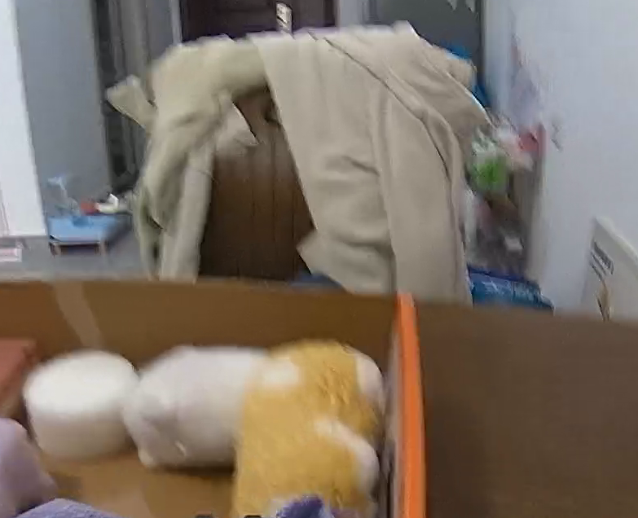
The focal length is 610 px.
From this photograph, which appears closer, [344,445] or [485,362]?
[344,445]

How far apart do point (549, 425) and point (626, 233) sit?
3.010 ft

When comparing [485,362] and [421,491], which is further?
[485,362]

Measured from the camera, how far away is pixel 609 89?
3.814 ft

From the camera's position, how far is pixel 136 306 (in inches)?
12.35

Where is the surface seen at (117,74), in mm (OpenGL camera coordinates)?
(-1214, 1214, -3583)

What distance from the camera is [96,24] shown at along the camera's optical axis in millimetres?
3154

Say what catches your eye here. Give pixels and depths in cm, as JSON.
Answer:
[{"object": "brown table", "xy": [632, 492], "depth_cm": 26.1}]

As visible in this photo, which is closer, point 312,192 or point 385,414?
point 385,414

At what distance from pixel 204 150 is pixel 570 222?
0.96 m

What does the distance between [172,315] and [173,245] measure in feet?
2.16

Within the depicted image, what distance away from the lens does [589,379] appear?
0.36m

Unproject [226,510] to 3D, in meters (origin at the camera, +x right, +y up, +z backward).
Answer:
(-0.039, -0.108, -0.244)

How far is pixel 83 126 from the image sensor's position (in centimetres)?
304.2

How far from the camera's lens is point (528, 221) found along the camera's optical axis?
184.0 cm

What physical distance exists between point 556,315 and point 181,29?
4500 millimetres

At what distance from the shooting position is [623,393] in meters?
0.34

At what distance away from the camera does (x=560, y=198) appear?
1530 mm
